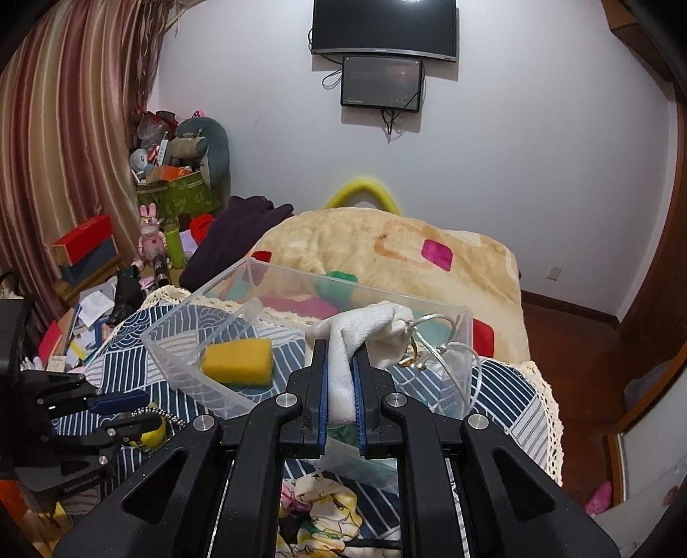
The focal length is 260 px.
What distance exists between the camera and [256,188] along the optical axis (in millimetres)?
1581

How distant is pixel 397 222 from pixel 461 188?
0.784 m

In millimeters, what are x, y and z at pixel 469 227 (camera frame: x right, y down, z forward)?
(740, -318, 1323)

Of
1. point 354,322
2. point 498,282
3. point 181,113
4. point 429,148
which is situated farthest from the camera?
point 181,113

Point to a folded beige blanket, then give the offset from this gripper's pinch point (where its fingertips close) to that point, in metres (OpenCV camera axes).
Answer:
(386, 253), offset (0.118, -0.110, 0.482)

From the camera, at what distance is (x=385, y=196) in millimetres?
1358

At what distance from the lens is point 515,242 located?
1263mm

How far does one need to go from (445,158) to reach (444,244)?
30.77 inches

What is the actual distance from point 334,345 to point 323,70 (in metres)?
1.504

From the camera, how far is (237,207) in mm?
788

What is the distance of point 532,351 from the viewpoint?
108.2cm

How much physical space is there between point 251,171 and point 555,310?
2225 millimetres

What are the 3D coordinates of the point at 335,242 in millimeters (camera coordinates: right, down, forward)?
(1, -102, 640)

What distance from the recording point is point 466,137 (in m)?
1.061

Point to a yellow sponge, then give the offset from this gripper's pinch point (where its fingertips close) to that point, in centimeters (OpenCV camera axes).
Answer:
[238,360], offset (-8.8, 3.1, 9.0)

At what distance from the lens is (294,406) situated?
7.4 cm

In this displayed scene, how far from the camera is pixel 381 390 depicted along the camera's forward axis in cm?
8.4

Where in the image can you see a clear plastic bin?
(171, 343)

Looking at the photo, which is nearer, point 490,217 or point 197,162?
point 490,217

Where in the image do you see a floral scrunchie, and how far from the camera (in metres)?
(317, 510), 0.121 metres
